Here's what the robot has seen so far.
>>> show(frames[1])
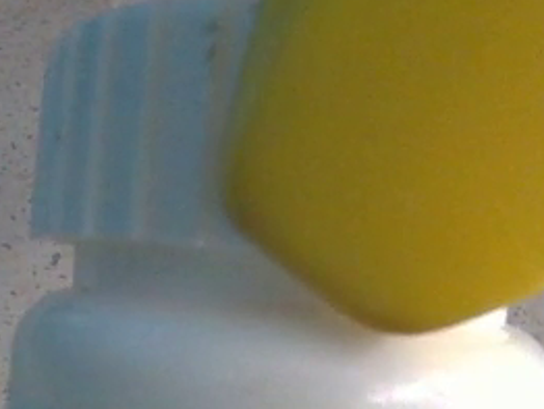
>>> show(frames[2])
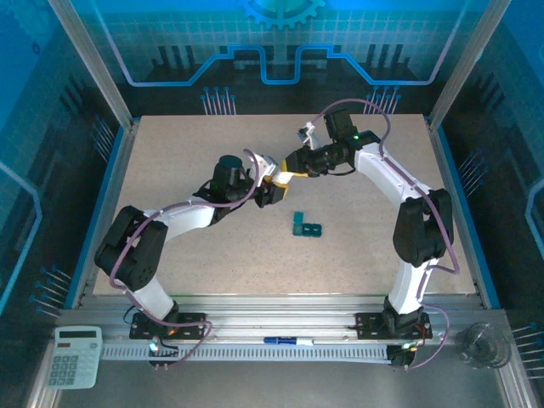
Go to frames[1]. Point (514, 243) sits 4.0 cm from the camera.
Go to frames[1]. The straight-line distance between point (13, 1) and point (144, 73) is 45.6 cm.
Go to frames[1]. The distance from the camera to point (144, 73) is 5.8 cm.
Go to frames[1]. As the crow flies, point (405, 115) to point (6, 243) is 31.5 cm.
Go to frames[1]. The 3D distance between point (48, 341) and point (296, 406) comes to 2.0 cm.
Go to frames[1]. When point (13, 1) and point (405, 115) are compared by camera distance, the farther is point (13, 1).
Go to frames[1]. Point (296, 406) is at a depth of 5.3 cm.
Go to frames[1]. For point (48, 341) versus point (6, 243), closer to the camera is point (48, 341).
